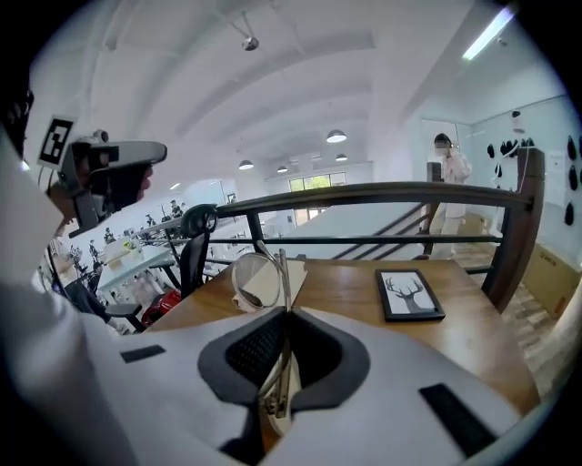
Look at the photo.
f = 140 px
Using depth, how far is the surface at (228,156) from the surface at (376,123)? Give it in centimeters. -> 534.8 cm
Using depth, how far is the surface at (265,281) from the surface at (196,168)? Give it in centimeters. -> 574.0 cm
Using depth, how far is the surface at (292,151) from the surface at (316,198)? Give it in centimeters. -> 582.7 cm
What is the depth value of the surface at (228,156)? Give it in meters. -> 4.829 m
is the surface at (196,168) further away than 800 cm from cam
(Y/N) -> N
